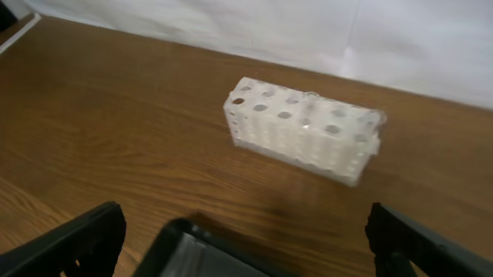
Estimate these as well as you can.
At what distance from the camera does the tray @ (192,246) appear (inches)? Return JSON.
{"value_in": 12.0}
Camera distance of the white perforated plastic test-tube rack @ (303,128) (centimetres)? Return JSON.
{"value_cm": 29.1}
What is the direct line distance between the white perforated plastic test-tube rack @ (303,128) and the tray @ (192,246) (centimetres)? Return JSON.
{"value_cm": 19.3}
